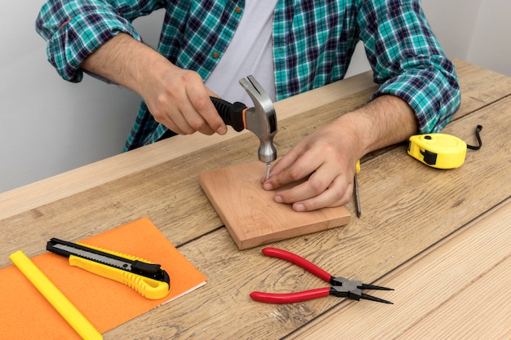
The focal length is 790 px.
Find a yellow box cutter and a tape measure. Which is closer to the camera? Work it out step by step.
Yellow box cutter: at (115, 267), depth: about 95.3 cm
Tape measure: at (441, 149), depth: about 117.6 cm
Compare the depths: 95.3 < 117.6
Closer: yellow box cutter
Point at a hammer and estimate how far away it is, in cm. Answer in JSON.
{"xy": [253, 118], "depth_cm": 104.3}
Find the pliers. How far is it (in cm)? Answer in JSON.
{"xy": [335, 290], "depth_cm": 95.3}
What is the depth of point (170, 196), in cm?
111.4
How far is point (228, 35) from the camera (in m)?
1.430
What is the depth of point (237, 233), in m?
1.014
